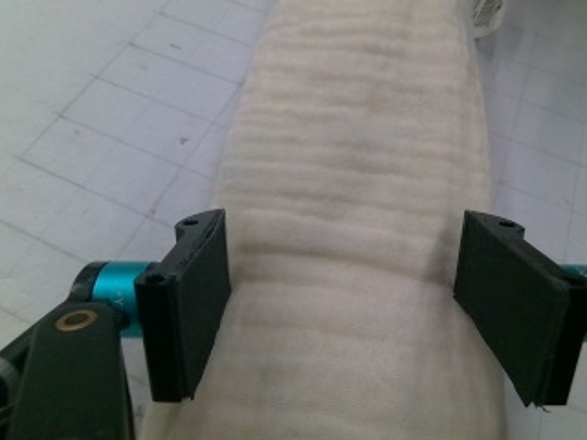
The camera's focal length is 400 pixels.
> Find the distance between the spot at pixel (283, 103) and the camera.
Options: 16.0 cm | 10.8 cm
10.8 cm
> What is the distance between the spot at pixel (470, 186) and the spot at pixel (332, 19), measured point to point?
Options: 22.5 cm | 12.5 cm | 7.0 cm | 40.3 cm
7.0 cm
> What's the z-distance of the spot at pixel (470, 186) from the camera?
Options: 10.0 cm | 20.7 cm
10.0 cm
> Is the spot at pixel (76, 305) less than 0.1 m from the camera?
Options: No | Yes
Yes
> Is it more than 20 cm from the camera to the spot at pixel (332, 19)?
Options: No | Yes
No
